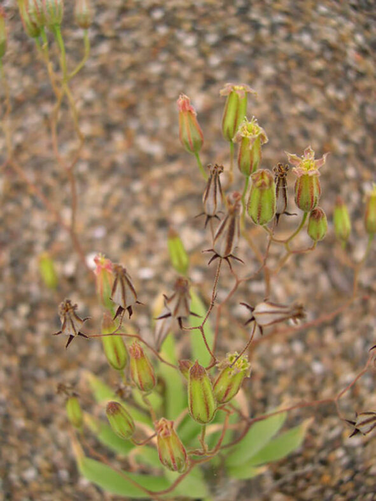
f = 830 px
Seen from the camera, the brown seed capsule located at [213, 193] lies at a depth of 16.1 centimeters.
The distance between the camera and the green flower bud located at [200, 395] comes out to 15.6 centimeters.
The z-distance from the camera to the star-shaped dried capsule located at [70, 321] is 15.4 centimeters.
The green leaf located at [172, 381] appears at a camera distance of 21.6 centimeters.
